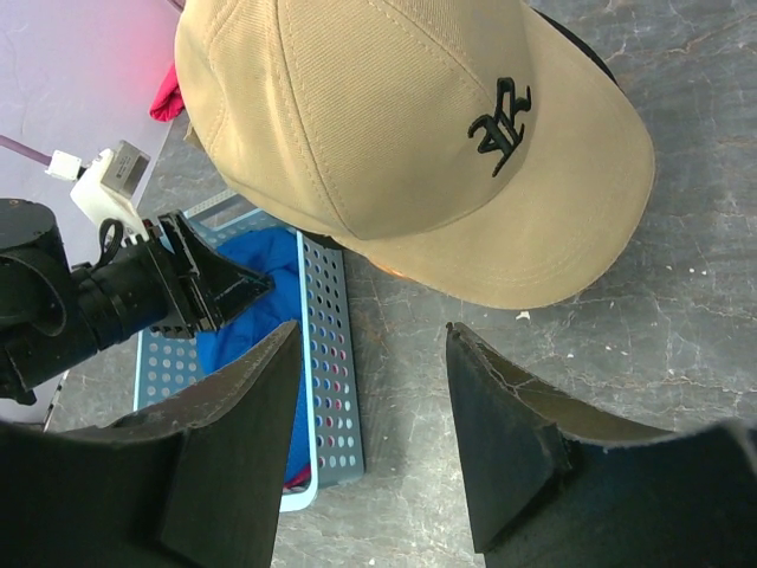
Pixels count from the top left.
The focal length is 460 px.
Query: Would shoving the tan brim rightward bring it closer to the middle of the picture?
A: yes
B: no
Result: B
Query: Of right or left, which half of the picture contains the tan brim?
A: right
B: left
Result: A
